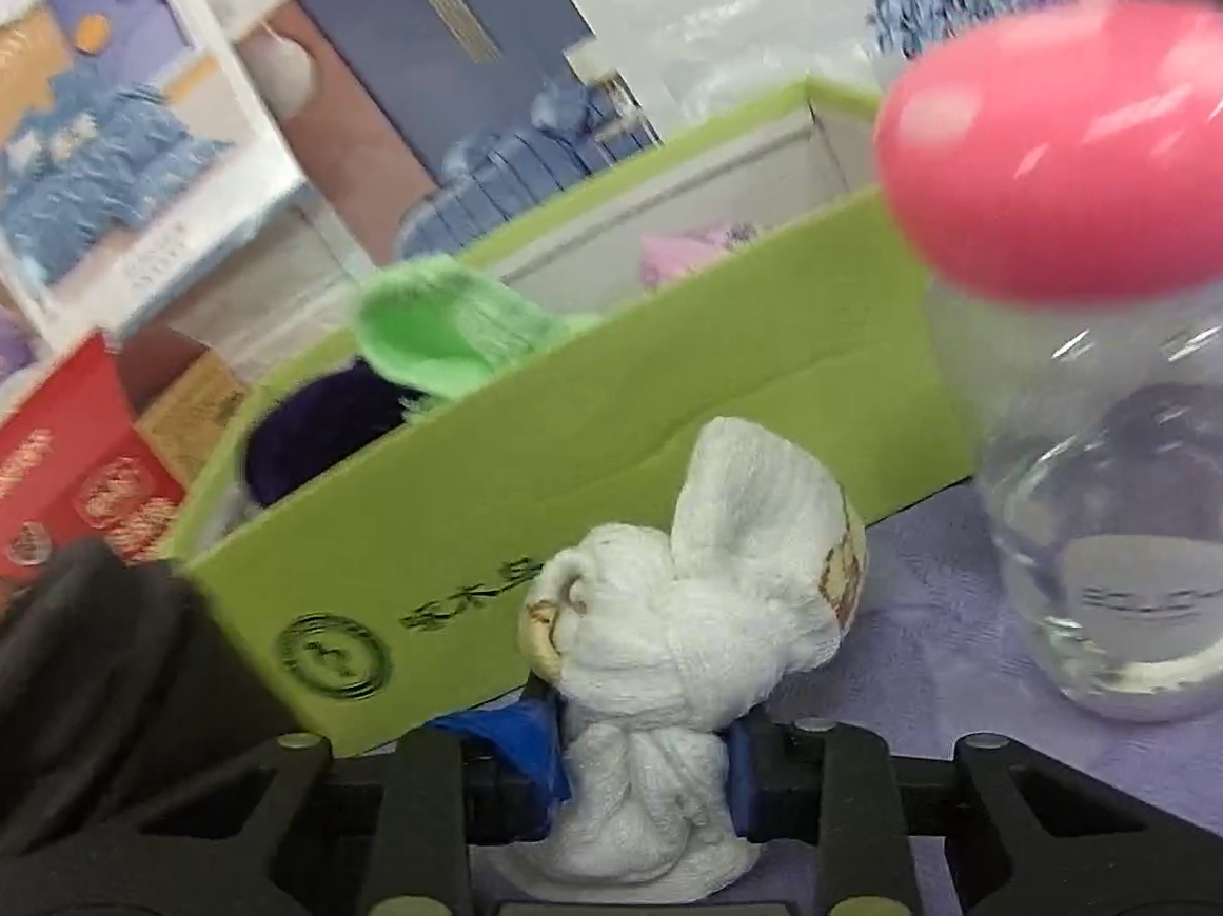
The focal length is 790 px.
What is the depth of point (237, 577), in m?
0.199
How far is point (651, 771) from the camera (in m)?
0.114
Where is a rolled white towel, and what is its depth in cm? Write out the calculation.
Pixel: (699, 570)
Endpoints: (524, 612), (756, 705)
Size in the image = √((756 - 524)² + (705 - 612)²) = 250 px
Actual size ≈ 4.0 cm
Depth = focal length × actual size / size in the image = 790 × 4.0 / 250 = 12.6 cm
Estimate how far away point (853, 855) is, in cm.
6.7
